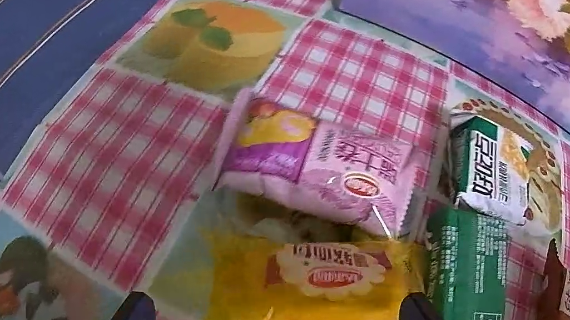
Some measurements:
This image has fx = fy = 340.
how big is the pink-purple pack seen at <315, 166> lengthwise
4.0 in
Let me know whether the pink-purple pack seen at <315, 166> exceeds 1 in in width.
Yes
